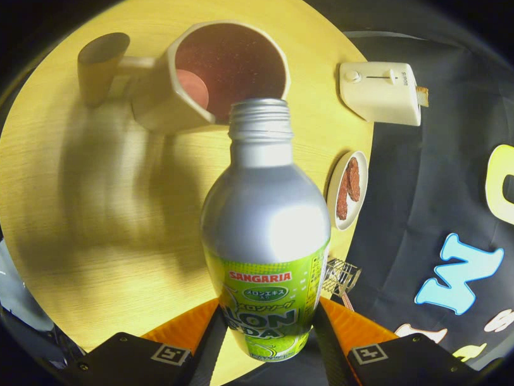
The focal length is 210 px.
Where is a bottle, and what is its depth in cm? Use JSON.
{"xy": [265, 229], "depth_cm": 7.7}
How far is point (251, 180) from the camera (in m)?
0.081
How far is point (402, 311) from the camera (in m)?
0.655
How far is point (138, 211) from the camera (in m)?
0.192
